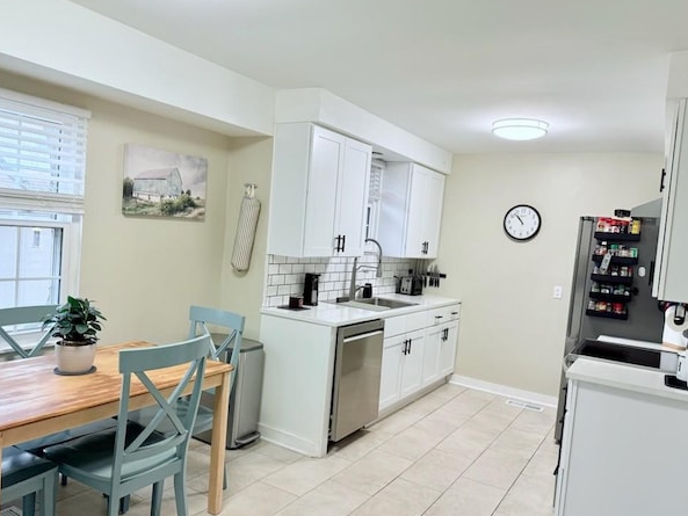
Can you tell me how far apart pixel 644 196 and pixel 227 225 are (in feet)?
11.7

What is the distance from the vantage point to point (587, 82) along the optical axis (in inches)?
109

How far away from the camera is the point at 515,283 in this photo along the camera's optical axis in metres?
4.88

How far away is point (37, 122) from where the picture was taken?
258 centimetres

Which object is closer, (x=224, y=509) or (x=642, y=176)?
(x=224, y=509)

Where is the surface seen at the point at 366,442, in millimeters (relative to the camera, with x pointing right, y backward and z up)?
(159, -3594, -1334)

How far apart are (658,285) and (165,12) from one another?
2.62 m

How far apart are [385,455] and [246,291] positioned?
4.94 ft

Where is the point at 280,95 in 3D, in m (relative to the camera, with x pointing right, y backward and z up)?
(-0.44, -3.48, 1.12)

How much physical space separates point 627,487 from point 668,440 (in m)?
0.31

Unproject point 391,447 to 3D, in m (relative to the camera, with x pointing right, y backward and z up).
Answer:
(0.34, -3.54, -1.35)

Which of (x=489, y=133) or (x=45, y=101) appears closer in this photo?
(x=45, y=101)

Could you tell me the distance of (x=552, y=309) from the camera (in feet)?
15.4

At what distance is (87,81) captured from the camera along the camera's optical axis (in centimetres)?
247

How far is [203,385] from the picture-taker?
7.99 ft

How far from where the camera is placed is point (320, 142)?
3.45 m

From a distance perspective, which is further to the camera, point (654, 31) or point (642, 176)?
point (642, 176)

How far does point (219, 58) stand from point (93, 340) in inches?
67.3

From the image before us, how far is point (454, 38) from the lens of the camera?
234 centimetres

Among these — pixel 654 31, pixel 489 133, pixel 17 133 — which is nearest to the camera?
pixel 654 31

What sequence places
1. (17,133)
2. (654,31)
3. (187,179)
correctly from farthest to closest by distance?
(187,179)
(17,133)
(654,31)

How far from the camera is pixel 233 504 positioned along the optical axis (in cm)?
263

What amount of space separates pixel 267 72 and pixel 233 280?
148 cm
